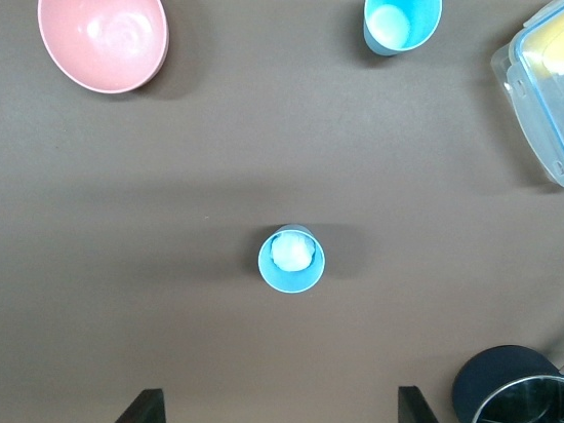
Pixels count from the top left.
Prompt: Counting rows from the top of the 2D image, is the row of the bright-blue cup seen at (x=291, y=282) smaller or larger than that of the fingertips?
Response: smaller

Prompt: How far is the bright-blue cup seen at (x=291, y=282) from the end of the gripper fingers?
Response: 34.1 centimetres

